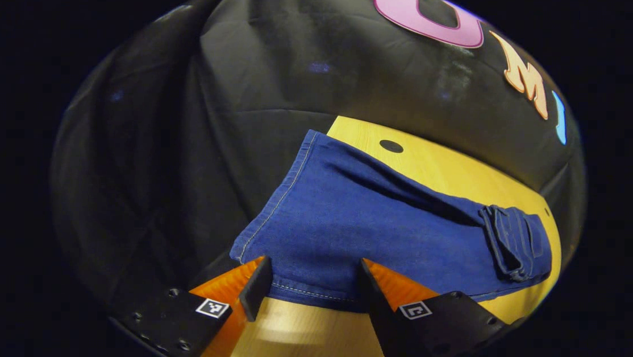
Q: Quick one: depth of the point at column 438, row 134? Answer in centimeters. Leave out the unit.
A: 41.6
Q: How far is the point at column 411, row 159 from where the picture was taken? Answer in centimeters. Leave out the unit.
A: 34.8
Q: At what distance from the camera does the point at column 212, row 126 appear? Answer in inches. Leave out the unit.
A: 17.8
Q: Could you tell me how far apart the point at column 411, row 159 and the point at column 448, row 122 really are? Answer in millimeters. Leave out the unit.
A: 206
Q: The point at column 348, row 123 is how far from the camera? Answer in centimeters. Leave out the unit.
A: 46.5
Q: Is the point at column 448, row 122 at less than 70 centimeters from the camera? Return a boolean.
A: true
